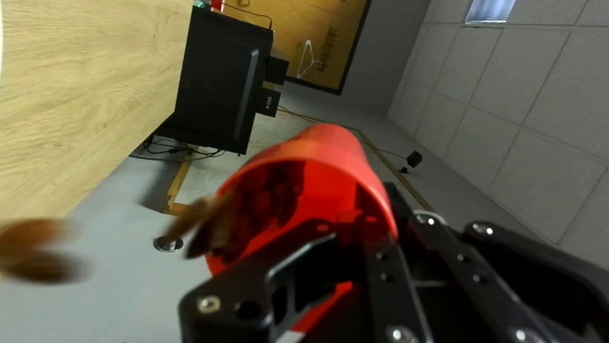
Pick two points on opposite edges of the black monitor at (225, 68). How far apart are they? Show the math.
Actual size ≈ 34.2 cm
Edges: (202, 146), (240, 21)
Size in pixels = √((240 - 202)² + (146 - 21)²) = 131 px
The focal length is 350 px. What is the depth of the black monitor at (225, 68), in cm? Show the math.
Depth = focal length · actual size / size in pixels = 350 · 34.2 / 131 = 91.4 cm
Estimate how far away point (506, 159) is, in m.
1.851
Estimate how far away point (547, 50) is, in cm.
172.8
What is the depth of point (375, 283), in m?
0.086
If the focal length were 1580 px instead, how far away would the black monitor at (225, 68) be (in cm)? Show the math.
Depth = focal length · actual size / size in pixels = 1580 · 34.2 / 131 = 412.5 cm
